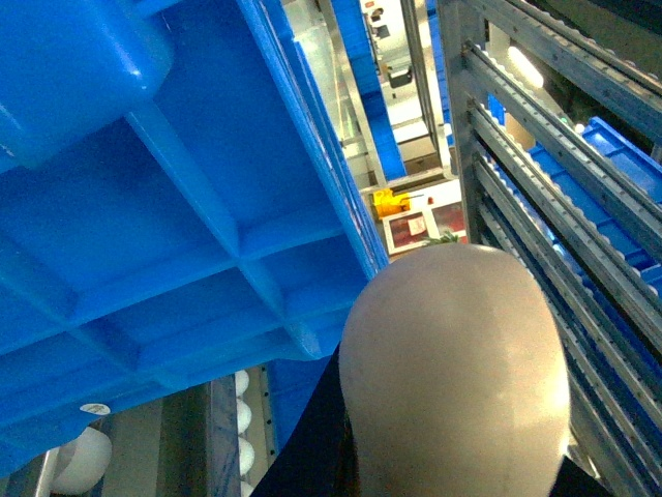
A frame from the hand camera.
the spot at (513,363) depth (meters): 0.062
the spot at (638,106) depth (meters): 0.448
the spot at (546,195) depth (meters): 0.761
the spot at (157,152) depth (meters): 0.088
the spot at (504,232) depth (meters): 1.067
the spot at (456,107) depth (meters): 0.891
